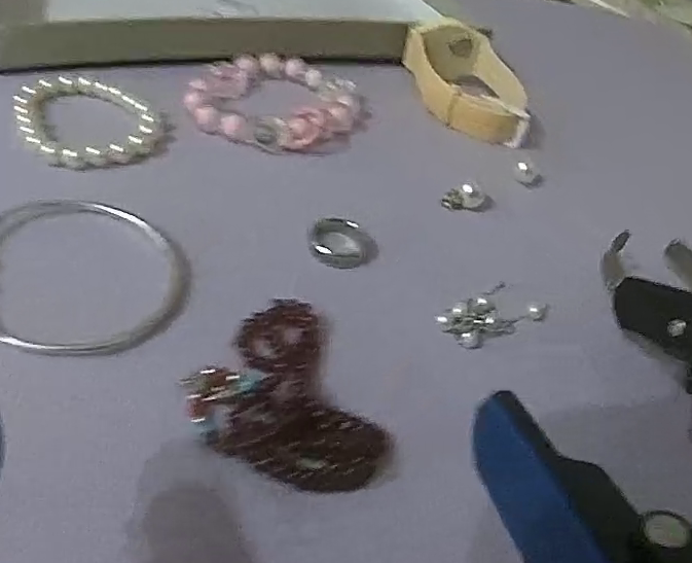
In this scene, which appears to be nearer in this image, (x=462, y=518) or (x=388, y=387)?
(x=462, y=518)

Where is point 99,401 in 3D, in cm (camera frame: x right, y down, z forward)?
(-6.6, 3.4, 16.0)

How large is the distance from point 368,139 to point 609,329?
0.14 m

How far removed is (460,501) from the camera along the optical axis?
16.4cm

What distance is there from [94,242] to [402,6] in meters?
0.34

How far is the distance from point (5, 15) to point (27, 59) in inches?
2.05

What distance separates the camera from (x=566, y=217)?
0.917 ft

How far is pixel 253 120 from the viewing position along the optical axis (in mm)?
267

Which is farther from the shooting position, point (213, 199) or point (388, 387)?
point (213, 199)

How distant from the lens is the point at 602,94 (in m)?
0.41

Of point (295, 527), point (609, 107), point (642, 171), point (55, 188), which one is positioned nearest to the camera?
point (295, 527)

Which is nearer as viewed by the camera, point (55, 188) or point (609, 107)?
point (55, 188)

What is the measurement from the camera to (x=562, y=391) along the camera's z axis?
201mm

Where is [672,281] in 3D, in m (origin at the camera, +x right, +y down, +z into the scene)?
(0.151, 0.002, 0.263)

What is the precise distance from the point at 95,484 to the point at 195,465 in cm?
2.6

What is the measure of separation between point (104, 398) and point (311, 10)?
330 mm

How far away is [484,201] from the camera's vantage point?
10.75 inches

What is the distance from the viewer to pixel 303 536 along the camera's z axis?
0.483 feet

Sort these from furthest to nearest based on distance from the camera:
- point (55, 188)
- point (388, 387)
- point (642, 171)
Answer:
point (642, 171) > point (55, 188) > point (388, 387)

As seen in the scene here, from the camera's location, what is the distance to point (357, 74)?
341 mm

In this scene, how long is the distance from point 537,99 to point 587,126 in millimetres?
36

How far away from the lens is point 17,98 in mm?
248

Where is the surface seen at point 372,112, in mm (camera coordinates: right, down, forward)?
(15, -84, 311)
